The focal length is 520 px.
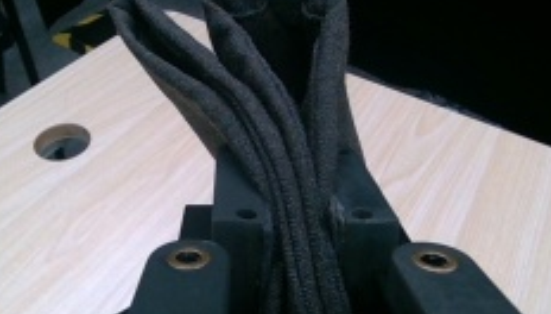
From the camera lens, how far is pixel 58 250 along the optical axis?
1.200 ft

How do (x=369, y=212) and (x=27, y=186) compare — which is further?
(x=27, y=186)

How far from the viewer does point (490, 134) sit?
49.8 centimetres

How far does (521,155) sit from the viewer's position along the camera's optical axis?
47.8 centimetres

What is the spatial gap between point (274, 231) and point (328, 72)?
0.116 feet

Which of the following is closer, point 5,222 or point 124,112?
point 5,222

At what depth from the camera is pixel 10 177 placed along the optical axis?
414 millimetres

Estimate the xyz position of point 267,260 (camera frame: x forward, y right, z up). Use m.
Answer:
(0.083, -0.001, -0.017)

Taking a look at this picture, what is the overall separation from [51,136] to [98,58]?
12.5 cm

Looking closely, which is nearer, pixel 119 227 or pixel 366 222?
pixel 366 222

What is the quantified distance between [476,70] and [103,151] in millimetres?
615

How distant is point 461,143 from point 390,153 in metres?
0.071

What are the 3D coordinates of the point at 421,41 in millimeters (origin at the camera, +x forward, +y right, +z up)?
(871, 240, 191)

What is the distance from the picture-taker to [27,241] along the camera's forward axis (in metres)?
0.370

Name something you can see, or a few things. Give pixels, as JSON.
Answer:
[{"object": "bunched cloth", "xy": [276, 58]}]

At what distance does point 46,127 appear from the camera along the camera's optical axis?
462mm

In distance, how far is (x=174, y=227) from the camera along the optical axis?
391 mm

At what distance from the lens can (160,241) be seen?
1.248 feet
